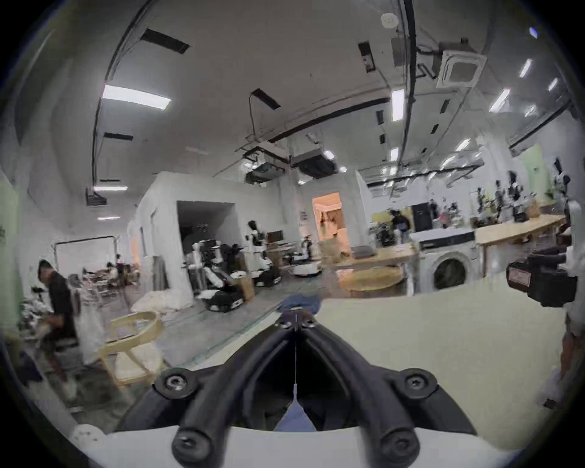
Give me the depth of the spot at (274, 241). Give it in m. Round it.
5.7 m
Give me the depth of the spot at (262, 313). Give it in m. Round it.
2.4 m
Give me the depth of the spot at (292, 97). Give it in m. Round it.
4.2 m
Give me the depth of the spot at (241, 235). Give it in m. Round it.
5.0 m
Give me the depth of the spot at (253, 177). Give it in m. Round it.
5.9 m
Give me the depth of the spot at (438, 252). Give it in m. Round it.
1.1 m
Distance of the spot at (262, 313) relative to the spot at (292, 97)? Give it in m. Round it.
5.6 m
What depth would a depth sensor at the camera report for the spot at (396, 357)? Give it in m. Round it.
0.4 m
